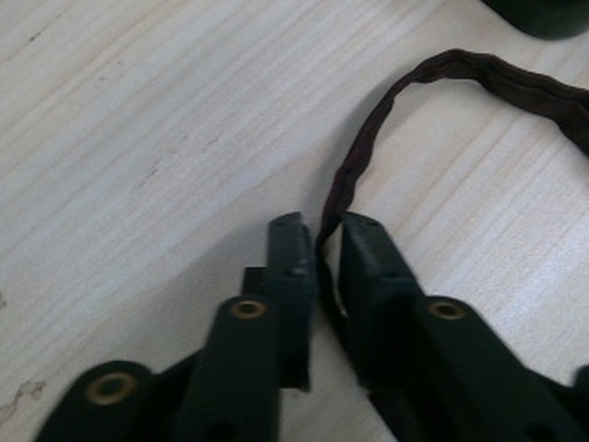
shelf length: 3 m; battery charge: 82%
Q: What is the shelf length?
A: The shelf length is 3 m.
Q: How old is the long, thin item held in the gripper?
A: The photo can't show how old it is.
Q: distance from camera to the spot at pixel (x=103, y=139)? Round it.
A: about 12 centimeters
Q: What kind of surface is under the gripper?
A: It is a pale surface with a wood grain look.
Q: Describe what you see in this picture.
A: A black two-fingered gripper is at a dark, reddish-brown strap that curves across a pale wood-grain surface, with part of a dark green object at the top right corner.
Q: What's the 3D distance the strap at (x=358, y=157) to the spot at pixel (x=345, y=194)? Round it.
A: about 1 centimeter
